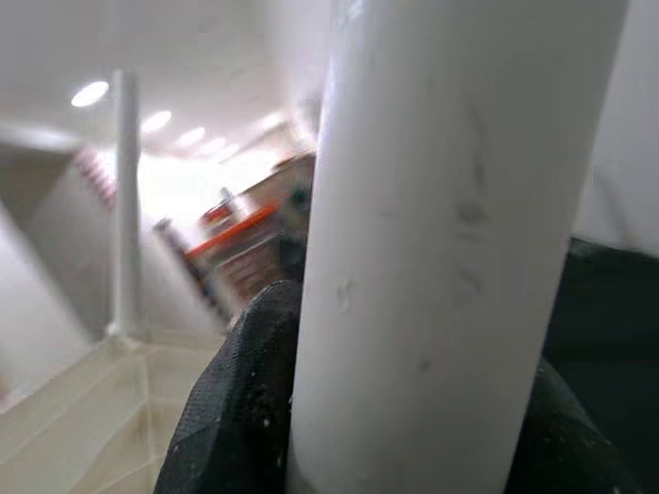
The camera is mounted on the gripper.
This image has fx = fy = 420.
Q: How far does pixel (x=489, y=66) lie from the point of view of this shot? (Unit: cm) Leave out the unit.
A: 5.1
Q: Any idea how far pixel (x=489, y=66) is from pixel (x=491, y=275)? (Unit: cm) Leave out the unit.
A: 2.7
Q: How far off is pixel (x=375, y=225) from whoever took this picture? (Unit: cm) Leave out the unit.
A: 5.9
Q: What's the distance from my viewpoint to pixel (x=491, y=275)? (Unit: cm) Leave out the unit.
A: 5.7
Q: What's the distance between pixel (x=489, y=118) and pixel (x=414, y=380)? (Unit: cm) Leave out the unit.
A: 3.7
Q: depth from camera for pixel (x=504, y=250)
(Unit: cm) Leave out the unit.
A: 5.6
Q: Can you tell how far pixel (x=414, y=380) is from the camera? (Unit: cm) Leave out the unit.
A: 5.9
